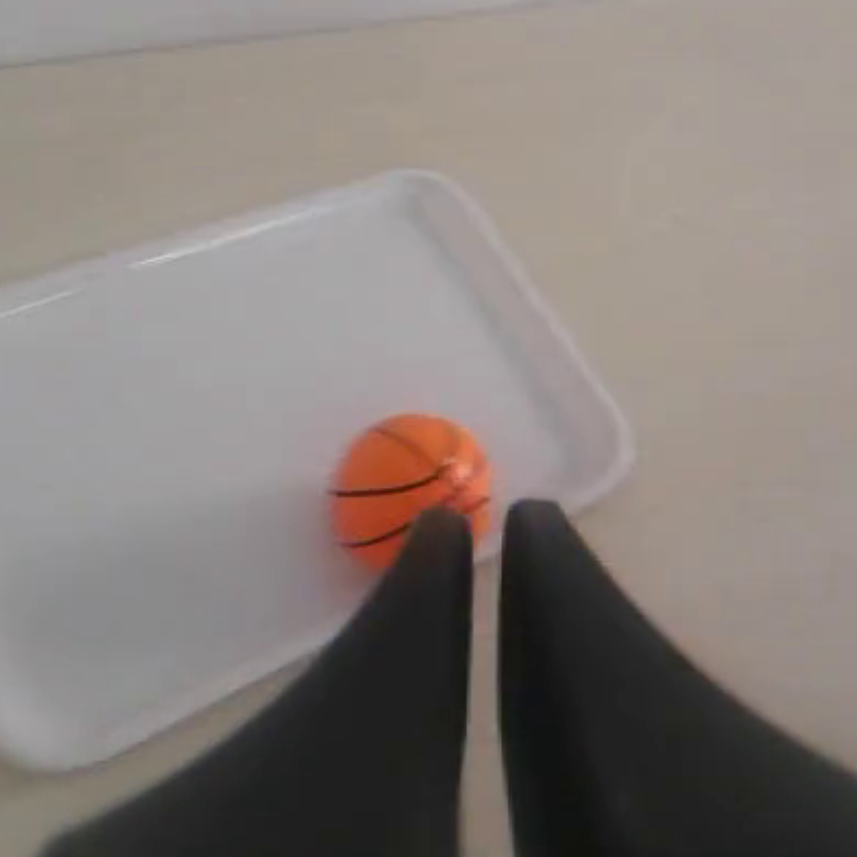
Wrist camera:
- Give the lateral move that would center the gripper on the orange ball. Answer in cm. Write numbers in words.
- three centimetres to the left
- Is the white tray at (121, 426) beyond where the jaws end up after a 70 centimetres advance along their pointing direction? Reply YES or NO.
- NO
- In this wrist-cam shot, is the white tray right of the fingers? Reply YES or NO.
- NO
